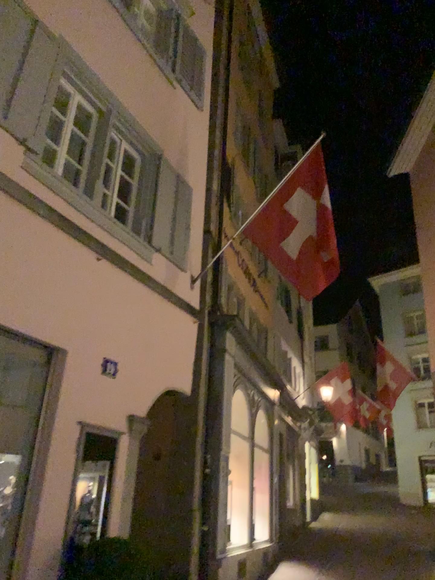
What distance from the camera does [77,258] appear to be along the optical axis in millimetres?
4340

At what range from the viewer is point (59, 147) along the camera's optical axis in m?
4.34

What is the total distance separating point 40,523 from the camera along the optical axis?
3.55 meters

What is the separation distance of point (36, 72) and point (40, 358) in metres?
2.44

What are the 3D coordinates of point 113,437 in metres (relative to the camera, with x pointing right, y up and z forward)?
(-0.94, -1.39, 4.40)

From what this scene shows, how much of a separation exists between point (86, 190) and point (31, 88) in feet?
3.35

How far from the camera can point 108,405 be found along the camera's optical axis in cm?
441

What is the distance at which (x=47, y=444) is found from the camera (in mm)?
3758

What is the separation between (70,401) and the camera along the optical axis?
3994 millimetres

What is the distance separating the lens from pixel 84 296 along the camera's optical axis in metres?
4.34

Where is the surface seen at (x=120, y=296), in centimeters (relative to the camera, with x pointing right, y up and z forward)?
(-96, -13, 481)

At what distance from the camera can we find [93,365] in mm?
4312

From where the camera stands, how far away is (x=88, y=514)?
398cm

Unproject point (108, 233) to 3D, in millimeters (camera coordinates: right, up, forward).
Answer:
(-1061, 497, 4773)
